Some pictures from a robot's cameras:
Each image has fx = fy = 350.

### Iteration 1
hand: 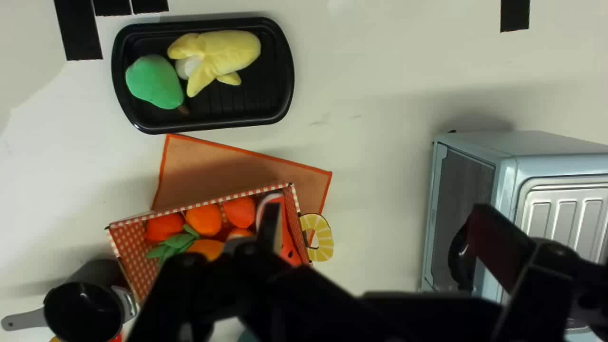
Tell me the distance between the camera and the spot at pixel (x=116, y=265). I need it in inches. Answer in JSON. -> {"answer_in": 23.3}

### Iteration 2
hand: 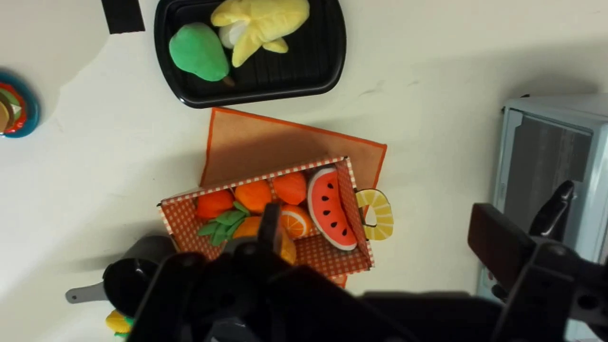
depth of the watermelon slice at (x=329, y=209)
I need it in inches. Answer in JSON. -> {"answer_in": 19.8}
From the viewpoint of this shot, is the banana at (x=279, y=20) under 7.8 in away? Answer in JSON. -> {"answer": false}
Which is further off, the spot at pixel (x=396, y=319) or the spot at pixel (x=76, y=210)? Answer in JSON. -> {"answer": "spot at pixel (x=76, y=210)"}
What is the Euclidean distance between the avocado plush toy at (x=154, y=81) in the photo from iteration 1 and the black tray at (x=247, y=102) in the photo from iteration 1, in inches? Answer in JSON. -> {"answer_in": 5.3}

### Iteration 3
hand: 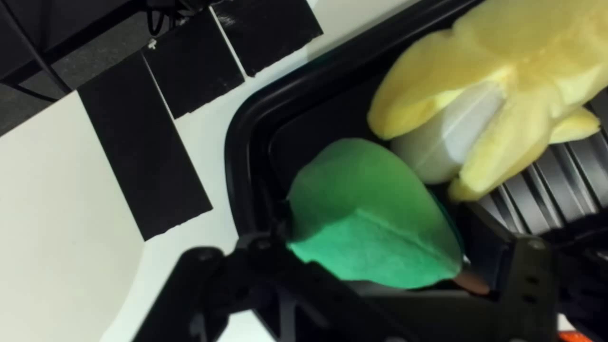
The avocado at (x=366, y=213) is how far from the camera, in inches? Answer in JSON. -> {"answer_in": 5.4}
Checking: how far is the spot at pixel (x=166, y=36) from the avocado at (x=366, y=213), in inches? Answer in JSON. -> {"answer_in": 6.4}
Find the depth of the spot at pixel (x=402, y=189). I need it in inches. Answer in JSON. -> {"answer_in": 5.6}

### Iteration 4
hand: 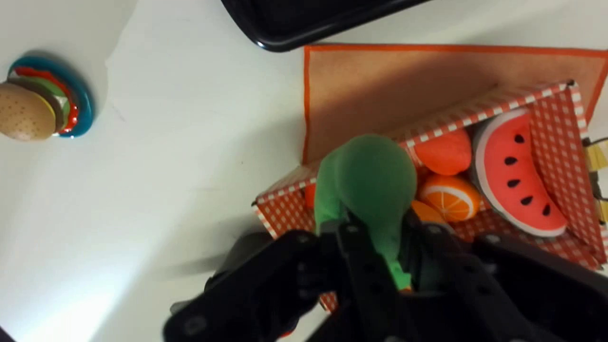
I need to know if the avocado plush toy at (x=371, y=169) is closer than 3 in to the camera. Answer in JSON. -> {"answer": false}
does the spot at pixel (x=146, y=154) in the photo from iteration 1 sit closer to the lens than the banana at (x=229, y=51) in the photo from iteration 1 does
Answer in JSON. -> {"answer": false}
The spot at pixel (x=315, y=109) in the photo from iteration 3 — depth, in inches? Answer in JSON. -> {"answer_in": 7.8}
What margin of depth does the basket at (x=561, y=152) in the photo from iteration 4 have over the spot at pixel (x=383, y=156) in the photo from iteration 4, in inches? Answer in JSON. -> {"answer_in": 4.7}
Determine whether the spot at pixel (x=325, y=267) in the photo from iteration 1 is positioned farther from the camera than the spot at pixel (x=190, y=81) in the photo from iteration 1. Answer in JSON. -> {"answer": true}
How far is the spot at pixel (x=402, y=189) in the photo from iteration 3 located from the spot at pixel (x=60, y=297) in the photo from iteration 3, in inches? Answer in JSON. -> {"answer_in": 9.2}
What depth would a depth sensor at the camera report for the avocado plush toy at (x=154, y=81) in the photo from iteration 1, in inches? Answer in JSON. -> {"answer_in": 18.9}
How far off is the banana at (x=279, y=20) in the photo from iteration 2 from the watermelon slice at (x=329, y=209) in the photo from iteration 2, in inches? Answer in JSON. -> {"answer_in": 10.3}
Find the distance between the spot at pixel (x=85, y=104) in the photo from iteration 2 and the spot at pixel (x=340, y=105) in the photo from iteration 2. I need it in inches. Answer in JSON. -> {"answer_in": 15.1}
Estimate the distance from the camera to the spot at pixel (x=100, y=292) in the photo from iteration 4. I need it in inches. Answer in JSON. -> {"answer_in": 23.1}
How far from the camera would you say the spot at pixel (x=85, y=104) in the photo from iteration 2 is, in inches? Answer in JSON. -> {"answer_in": 20.6}
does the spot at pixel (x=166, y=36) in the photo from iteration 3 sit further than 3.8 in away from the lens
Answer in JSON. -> {"answer": true}
